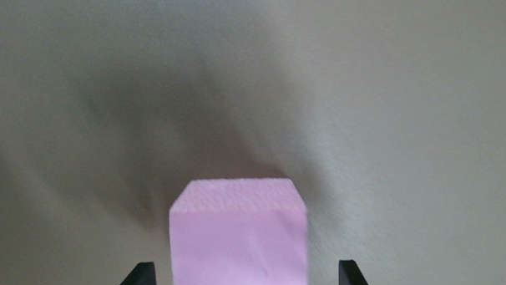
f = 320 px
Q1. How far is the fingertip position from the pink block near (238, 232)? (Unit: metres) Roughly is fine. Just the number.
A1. 0.04

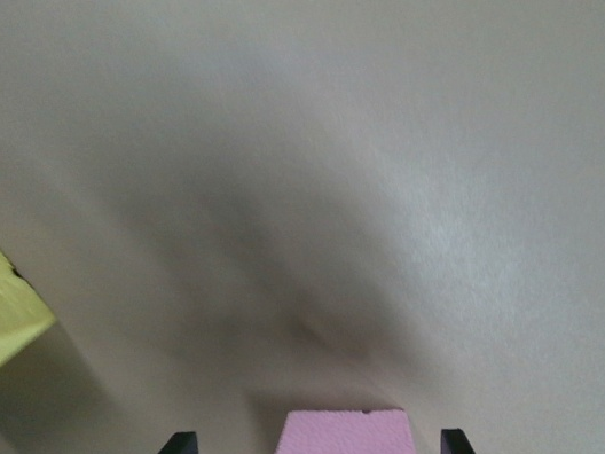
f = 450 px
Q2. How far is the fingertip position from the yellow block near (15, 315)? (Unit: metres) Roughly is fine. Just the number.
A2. 0.15

